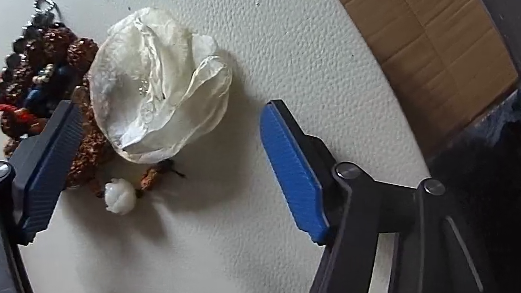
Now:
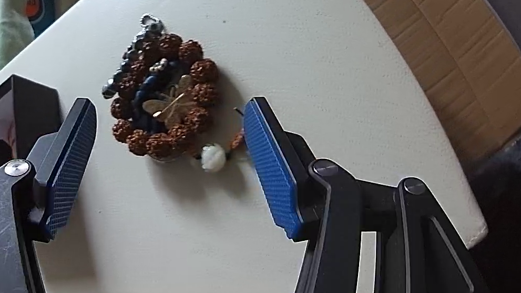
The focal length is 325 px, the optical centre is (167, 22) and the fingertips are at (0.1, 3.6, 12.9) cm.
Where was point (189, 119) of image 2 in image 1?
[84, 148]
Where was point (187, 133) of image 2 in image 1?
[84, 166]
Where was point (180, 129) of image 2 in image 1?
[75, 162]
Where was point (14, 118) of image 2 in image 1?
out of view
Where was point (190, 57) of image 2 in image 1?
[81, 62]
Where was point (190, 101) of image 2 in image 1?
[85, 122]
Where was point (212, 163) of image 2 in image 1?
[117, 206]
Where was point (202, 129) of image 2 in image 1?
[102, 161]
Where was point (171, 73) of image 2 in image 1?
[61, 83]
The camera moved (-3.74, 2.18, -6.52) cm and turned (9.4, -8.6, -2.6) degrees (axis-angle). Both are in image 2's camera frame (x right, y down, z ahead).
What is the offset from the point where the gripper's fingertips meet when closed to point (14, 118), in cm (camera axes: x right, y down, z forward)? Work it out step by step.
Same point in image 1: out of view, so can't triangulate
Depth ≈ 26.6 cm
Right of the camera ≈ -14.1 cm
Down from the camera ≈ 8.8 cm
From the fingertips = (right, down, depth) - fingertips = (-14.1, 8.8, 26.6) - (0.1, 3.6, 12.9) = (-14.2, 5.2, 13.7) cm
Between the fingers? no
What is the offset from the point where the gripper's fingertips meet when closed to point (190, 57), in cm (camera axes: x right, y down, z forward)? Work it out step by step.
Same point in image 1: (81, 62)
Lens distortion: small
With the camera's turn undone = (81, 62) rotated by (-9.4, 8.6, 2.6) degrees = (127, 113)
Shift in x = 127 - 190 = -63 px
Pixels from centre = 127 - 167 = -40 px
Depth = (focal length * move right - pixels from centre * move ahead) / shift = (325 * (-3.74) - (-40) * (-6.52)) / (-63) = (-1215.5 - 260.8) / (-63) = -1476.3 / (-63) = 23.4 cm
Right of the camera = (x - centre x) * depth / focal length = (190 - 167) * 23.4 / 325 = 1.7 cm
Down from the camera = (y - centre y) * depth / focal length = (57 - 22) * 23.4 / 325 = 2.5 cm
From the fingertips = (right, down, depth) - fingertips = (1.7, 2.5, 23.4) - (0.1, 3.6, 12.9) = (1.6, -1.1, 10.5) cm
Between the fingers? no
